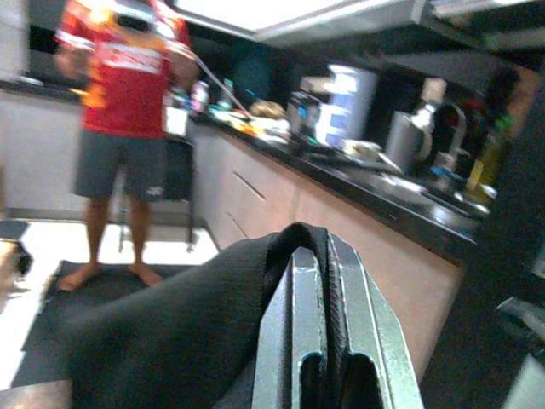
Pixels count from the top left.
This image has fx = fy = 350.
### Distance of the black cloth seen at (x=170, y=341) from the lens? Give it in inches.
3.8 inches.

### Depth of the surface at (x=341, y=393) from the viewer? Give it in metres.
0.065 metres.

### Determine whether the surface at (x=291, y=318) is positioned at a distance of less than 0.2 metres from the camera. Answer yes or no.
Yes.

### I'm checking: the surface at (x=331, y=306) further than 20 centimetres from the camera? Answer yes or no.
No.

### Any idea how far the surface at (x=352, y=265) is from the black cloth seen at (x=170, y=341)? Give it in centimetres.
5.6 centimetres.

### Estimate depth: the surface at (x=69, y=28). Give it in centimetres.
113.0 centimetres.

